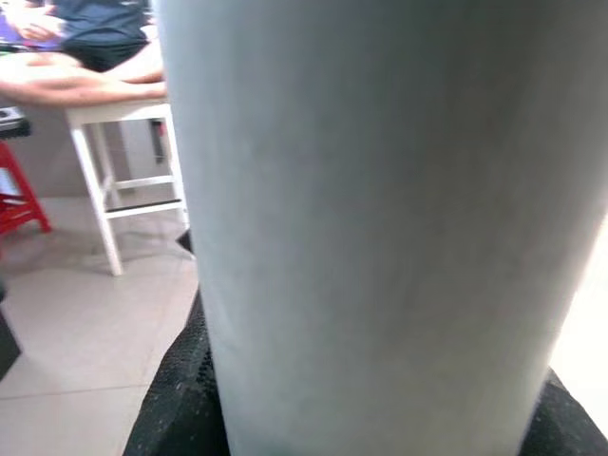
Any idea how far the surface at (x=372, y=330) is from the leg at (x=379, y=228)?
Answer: 1.5 cm
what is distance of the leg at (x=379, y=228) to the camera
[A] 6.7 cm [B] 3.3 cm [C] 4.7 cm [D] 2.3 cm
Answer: C
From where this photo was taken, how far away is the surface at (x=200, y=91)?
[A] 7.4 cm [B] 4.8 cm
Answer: B
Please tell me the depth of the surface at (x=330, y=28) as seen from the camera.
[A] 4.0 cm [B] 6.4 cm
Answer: A
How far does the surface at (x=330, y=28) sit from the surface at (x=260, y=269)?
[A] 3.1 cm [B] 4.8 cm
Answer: A
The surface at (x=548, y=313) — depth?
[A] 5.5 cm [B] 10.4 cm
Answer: A
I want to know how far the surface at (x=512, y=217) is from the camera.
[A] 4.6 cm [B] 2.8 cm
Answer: A
